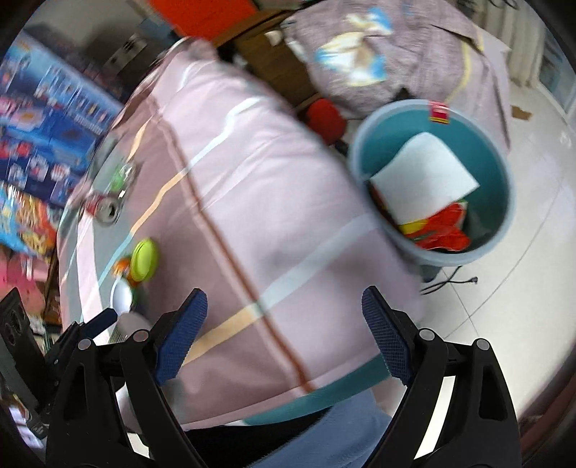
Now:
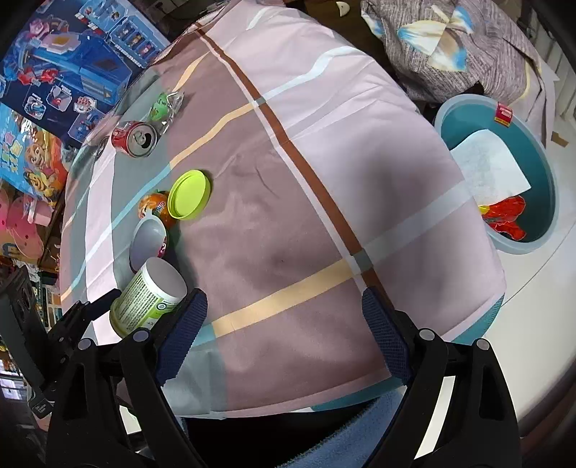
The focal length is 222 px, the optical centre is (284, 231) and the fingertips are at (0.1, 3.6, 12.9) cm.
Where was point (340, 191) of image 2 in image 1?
[240, 248]
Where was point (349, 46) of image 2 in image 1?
[253, 97]
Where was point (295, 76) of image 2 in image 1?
[212, 138]
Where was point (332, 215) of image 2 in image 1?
[234, 271]
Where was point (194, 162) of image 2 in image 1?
[146, 230]
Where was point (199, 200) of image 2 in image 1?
[149, 266]
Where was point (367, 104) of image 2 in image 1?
[258, 163]
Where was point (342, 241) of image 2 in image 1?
[244, 292]
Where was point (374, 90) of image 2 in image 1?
[264, 146]
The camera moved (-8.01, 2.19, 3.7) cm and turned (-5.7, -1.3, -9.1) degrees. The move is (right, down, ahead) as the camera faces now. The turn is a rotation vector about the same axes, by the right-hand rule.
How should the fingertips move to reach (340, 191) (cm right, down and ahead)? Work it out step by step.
Same point in image 1: (240, 248)
Lens distortion: small
With the camera's turn undone = (240, 248) rotated by (5.7, 1.3, 9.1) degrees = (245, 219)
Disparity in x = 245 - 340 = -95 px
Pixels from centre = 245 - 284 = -39 px
Depth = (focal length · move right - pixels from centre · move ahead) / disparity = (222 · (-8.01) - (-39) · 3.7) / (-95) = (-1778.22 - (-144.3)) / (-95) = -1633.92 / (-95) = 17.2 cm
Right of the camera ≈ 4.5 cm
Down from the camera ≈ -3.3 cm
Offset = (right, down, depth) - fingertips = (4.5, -3.3, 17.2) - (0.1, 3.6, 12.9) = (4.4, -6.9, 4.3) cm
Is that point where the fingertips would close? no
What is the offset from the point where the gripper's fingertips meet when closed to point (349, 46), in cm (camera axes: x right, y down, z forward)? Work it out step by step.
Same point in image 1: (253, 97)
Lens distortion: too large to triangulate
Depth ≈ 18.3 cm
Right of the camera ≈ 7.5 cm
Down from the camera ≈ -21.6 cm
Offset = (right, down, depth) - fingertips = (7.5, -21.6, 18.3) - (0.1, 3.6, 12.9) = (7.4, -25.2, 5.4) cm
Is that point where the fingertips would close? no
